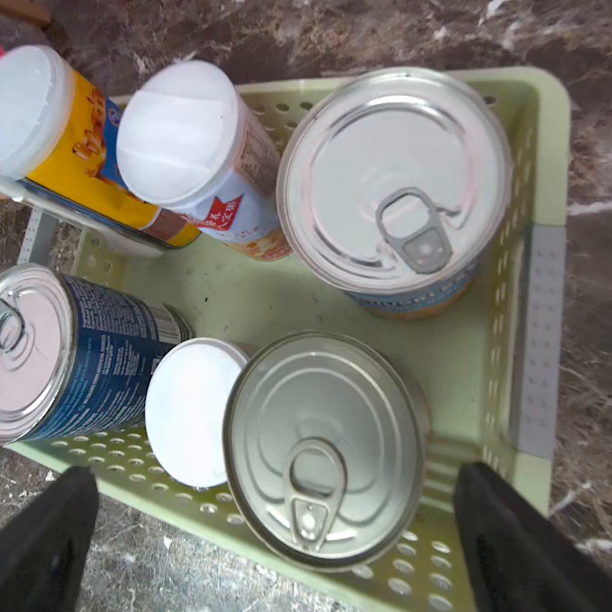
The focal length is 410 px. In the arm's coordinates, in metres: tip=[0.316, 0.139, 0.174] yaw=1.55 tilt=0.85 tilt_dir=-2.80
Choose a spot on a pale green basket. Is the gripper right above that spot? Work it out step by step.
Pale green basket: pixel (244, 299)
Where the gripper would land: (330, 460)
Error right in the image ~ -0.085 m
Error up in the image ~ 0.082 m
Image right, in the arm's axes = (cos(yaw), sin(yaw)) = (cos(1.55), sin(1.55)) = (0.021, 1.000)
Image up, in the arm's axes = (-sin(yaw), cos(yaw)) = (-1.000, 0.021)
Move = error right * image right + error up * image up = -0.085 * (0.021, 1.000) + 0.082 * (-1.000, 0.021) = (-0.084, -0.083) m
Target = tip + move = (0.316, 0.139) + (-0.084, -0.083) = (0.232, 0.056) m
Length of the move = sqrt((-0.084)**2 + (-0.083)**2) = 0.118 m
Lined up (within 0.02 m)? 0.118 >= 0.02, so no
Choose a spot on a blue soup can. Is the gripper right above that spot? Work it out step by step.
Blue soup can: pixel (64, 344)
Where the gripper would land: (330, 460)
Error right in the image ~ -0.131 m
Error up in the image ~ 0.042 m
Image right, in the arm's axes = (cos(yaw), sin(yaw)) = (cos(1.55), sin(1.55)) = (0.021, 1.000)
Image up, in the arm's axes = (-sin(yaw), cos(yaw)) = (-1.000, 0.021)
Move = error right * image right + error up * image up = -0.131 * (0.021, 1.000) + 0.042 * (-1.000, 0.021) = (-0.045, -0.130) m
Target = tip + move = (0.316, 0.139) + (-0.045, -0.130) = (0.271, 0.009) m
Length of the move = sqrt((-0.045)**2 + (-0.130)**2) = 0.138 m
Lined up (within 0.02 m)? 0.138 >= 0.02, so no
